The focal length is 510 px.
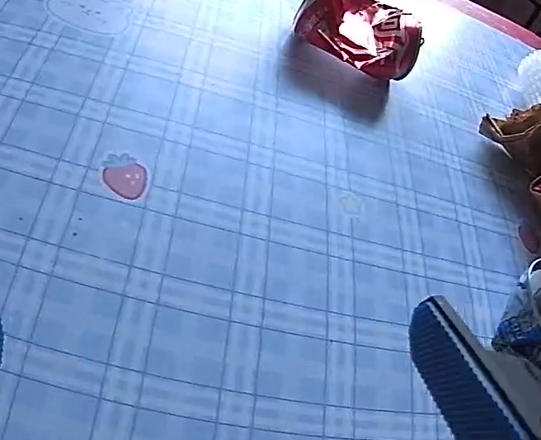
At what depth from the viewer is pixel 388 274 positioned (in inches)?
11.46

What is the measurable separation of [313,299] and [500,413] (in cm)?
18.7

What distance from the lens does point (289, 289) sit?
26.3 centimetres

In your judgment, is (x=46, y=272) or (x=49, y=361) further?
(x=46, y=272)

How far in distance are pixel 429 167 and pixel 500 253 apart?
0.267 feet

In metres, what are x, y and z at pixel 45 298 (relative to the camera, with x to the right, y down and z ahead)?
(-0.100, 0.037, 0.212)

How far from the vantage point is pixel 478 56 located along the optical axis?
50.1 centimetres

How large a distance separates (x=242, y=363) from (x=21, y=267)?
0.367 ft

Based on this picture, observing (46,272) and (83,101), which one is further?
(83,101)

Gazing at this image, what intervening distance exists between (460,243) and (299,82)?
0.162 meters

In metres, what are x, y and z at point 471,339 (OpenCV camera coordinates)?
(0.041, 0.025, 0.095)

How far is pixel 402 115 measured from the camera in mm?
383

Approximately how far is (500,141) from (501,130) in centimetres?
1.1

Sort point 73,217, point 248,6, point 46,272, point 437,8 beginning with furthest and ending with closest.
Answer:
point 437,8 > point 248,6 > point 73,217 > point 46,272

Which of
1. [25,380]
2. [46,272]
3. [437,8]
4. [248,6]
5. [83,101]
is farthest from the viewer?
[437,8]

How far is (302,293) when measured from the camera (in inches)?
10.41

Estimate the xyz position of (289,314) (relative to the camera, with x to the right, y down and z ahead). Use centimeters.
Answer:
(1.0, 4.7, 25.4)

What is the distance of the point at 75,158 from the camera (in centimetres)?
25.8

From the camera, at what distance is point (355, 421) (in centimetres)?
23.4

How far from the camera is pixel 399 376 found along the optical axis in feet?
0.841

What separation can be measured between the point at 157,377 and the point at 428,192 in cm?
22.3

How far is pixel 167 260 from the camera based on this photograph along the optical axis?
0.246 m

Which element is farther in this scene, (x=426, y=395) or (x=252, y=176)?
(x=252, y=176)
